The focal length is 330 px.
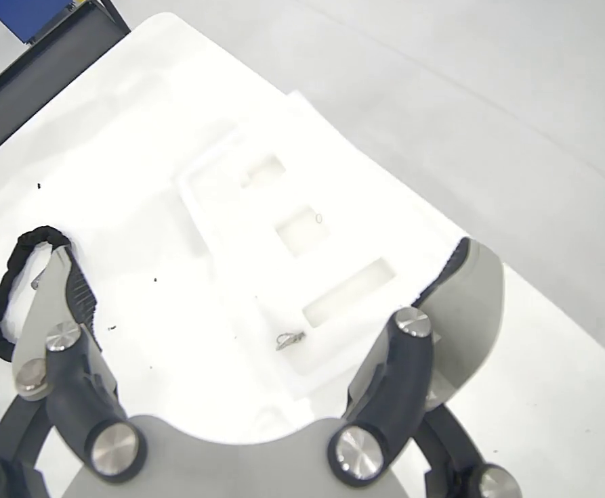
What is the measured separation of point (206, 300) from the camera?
0.387 m

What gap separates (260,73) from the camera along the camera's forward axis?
51.13 inches

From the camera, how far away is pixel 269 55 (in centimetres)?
132.3

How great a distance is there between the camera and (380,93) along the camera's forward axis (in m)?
1.173

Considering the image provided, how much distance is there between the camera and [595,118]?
40.32 inches

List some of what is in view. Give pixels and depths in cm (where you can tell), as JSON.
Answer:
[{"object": "chain lock", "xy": [3, 289]}, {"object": "key", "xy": [290, 340], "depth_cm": 36.1}]

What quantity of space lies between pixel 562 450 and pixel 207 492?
0.372 metres

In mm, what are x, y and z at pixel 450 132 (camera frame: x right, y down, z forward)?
(476, -377, 1084)

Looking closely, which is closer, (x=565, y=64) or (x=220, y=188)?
(x=220, y=188)

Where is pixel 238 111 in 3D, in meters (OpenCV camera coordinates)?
(-0.096, -0.204, 0.460)

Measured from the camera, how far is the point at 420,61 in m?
1.190

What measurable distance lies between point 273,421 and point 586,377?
0.295 metres

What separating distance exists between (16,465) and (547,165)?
1257 mm

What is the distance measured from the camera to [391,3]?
51.27 inches

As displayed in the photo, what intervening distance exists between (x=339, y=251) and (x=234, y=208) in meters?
0.132

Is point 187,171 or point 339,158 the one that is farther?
point 187,171

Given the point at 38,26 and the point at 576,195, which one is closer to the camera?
the point at 576,195

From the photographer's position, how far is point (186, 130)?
467 millimetres
